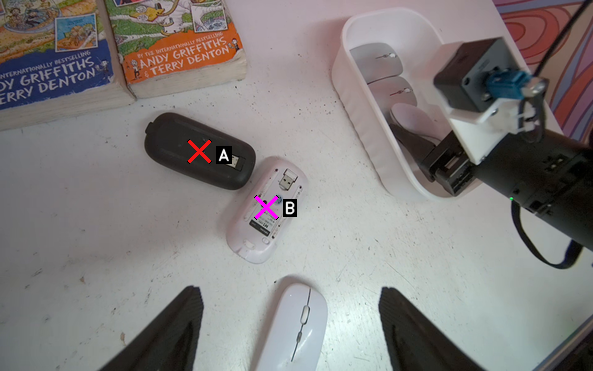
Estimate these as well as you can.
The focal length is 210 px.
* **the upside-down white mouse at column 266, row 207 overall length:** 4.3 in.
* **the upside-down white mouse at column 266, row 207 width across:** 2.1 in.
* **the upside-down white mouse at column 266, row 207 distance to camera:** 8.8 in.
